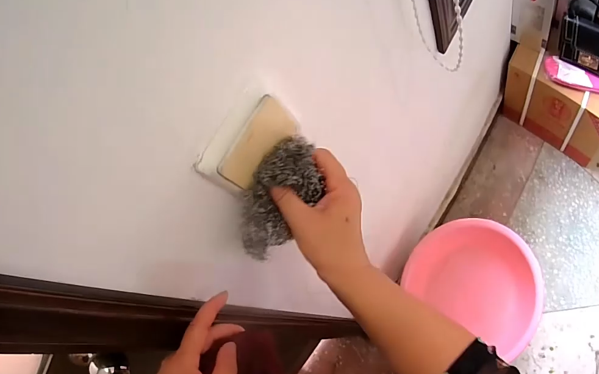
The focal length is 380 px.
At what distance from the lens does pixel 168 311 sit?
293 millimetres

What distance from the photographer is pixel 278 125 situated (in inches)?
12.24

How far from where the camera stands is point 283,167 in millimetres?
296

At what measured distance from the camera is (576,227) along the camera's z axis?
1028mm

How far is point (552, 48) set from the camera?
932 millimetres

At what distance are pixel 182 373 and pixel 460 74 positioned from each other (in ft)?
2.35

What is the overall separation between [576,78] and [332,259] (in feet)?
3.52

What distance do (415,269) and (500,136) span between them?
2.411 feet

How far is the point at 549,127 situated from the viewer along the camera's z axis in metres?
1.07

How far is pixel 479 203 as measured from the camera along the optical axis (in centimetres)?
116.7

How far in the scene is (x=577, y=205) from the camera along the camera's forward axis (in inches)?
41.26

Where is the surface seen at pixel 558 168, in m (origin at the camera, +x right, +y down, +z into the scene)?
(0.924, -0.125, 1.114)

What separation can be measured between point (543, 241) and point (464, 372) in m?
1.07

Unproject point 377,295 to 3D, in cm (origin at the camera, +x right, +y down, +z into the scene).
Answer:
(6.1, 8.1, 27.6)

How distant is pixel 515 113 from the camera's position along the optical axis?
1.18 m

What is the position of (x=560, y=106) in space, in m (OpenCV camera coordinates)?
(0.801, -0.299, 0.937)
